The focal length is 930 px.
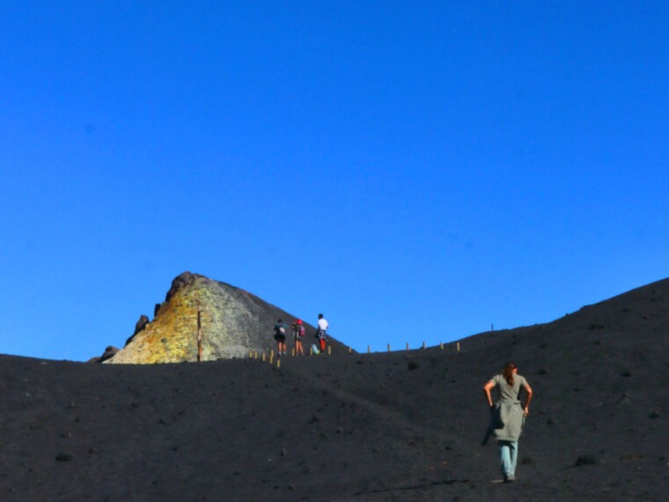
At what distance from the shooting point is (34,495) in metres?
29.6

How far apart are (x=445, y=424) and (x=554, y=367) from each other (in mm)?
6473

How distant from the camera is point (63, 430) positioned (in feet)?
121

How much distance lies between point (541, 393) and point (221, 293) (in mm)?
41810

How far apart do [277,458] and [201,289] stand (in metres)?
42.1

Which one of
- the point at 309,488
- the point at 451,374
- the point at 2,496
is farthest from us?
the point at 451,374

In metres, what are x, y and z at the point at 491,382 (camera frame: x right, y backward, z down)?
(3.45, -20.56, 2.90)

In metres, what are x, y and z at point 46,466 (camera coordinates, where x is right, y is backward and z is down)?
(-10.32, -33.07, 7.72)

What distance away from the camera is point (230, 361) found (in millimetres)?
50174

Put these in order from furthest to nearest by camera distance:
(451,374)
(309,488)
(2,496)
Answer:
(451,374), (2,496), (309,488)

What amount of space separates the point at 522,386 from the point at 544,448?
7.30m

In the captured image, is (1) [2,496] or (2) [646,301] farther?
(2) [646,301]

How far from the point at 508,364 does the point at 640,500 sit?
3777 mm

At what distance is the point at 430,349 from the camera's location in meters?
51.9

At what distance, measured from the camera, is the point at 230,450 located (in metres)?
32.1

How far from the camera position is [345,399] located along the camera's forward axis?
3761 cm

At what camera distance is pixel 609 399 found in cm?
3084

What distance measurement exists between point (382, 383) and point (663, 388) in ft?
44.9

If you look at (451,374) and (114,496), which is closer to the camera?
(114,496)

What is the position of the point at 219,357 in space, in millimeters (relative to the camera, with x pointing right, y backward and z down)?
(-8049, -64606, 7464)

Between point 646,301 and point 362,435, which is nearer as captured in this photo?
point 362,435

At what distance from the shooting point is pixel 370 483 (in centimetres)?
2364

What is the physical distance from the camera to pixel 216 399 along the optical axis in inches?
1642
